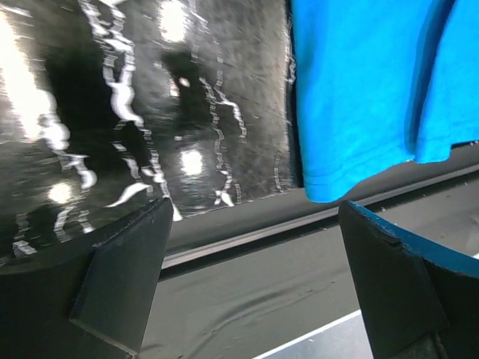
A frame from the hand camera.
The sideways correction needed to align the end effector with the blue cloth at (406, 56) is 9.9 centimetres right.
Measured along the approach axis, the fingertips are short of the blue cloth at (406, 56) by 11.0 centimetres.
